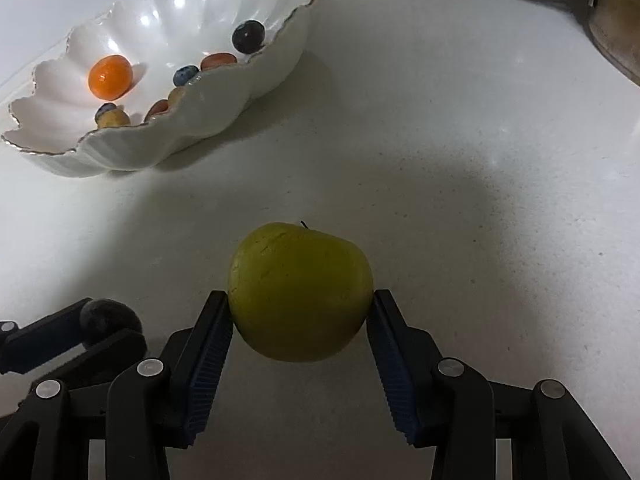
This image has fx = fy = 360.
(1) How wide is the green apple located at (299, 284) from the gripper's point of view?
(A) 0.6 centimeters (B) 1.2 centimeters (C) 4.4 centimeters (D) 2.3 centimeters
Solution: C
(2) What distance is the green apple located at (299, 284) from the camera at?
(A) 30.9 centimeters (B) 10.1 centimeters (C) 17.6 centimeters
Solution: B
